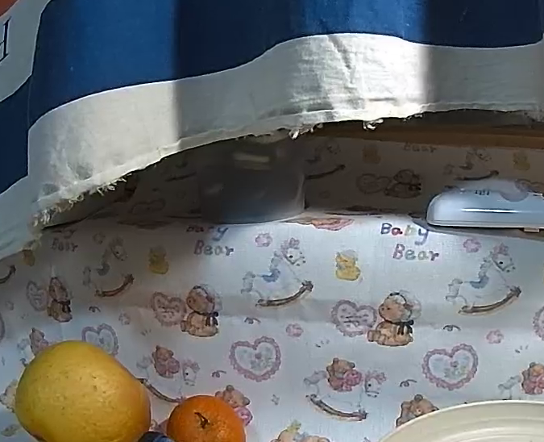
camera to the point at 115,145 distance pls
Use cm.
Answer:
24.9
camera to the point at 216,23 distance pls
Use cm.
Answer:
28.6
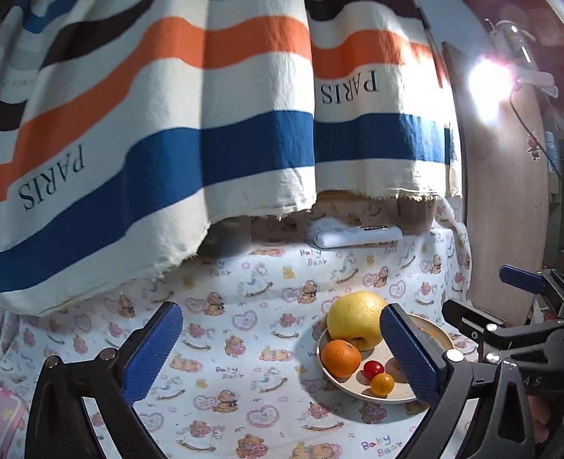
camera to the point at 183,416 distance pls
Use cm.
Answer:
18.4
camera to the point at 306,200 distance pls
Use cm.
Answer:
25.9
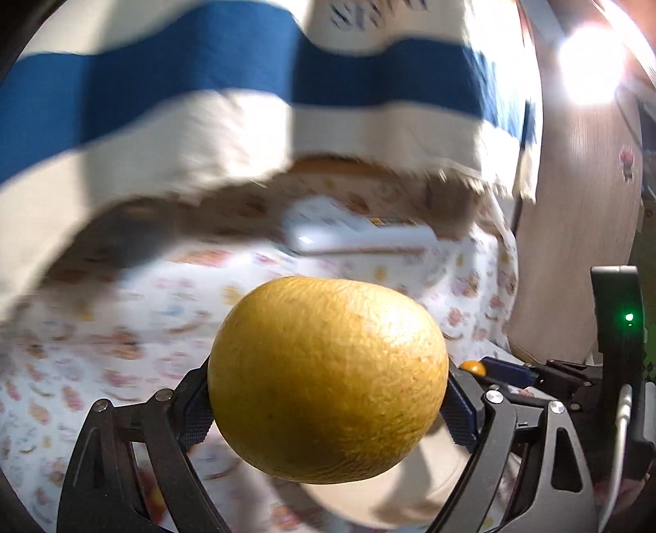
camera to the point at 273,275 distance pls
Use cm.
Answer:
19.0
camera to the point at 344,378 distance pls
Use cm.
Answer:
6.3
